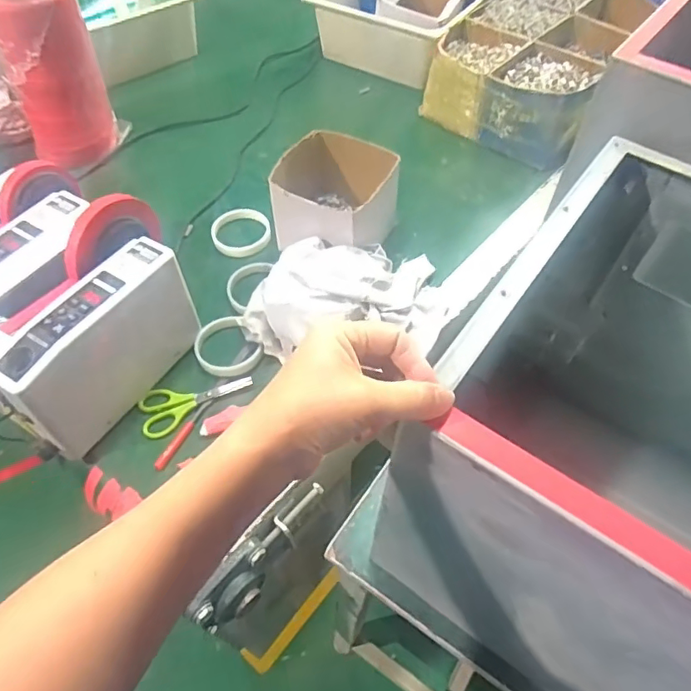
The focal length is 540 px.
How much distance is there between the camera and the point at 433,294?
2.351ft

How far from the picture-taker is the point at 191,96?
100.2cm

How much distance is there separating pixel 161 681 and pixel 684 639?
1062 mm

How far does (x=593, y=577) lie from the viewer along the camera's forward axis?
0.277 m

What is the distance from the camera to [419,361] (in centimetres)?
28.2

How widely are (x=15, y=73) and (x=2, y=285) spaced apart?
367mm

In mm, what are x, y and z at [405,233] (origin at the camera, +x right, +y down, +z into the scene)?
(87, -162, 788)

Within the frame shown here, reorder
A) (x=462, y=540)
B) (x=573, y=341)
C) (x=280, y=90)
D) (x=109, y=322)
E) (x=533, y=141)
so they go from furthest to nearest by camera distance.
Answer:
(x=280, y=90) > (x=533, y=141) > (x=109, y=322) > (x=573, y=341) > (x=462, y=540)

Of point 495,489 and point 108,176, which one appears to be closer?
point 495,489

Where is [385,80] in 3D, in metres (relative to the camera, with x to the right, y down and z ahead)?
(0.074, -0.497, 1.021)

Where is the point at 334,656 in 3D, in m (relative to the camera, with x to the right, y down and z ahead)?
(-0.023, 0.637, 1.116)

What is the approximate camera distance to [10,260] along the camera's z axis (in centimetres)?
57.8

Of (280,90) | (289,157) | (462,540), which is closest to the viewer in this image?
(462,540)

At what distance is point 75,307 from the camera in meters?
0.533

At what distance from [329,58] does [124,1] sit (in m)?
0.388

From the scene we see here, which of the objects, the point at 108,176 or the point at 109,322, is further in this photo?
the point at 108,176

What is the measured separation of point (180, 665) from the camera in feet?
3.484

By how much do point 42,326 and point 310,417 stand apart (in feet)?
1.280

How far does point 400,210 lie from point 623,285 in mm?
383

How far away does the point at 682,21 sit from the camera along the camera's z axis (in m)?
0.683

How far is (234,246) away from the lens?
79.8 centimetres

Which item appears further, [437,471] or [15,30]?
[15,30]

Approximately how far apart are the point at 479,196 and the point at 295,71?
47.0 centimetres
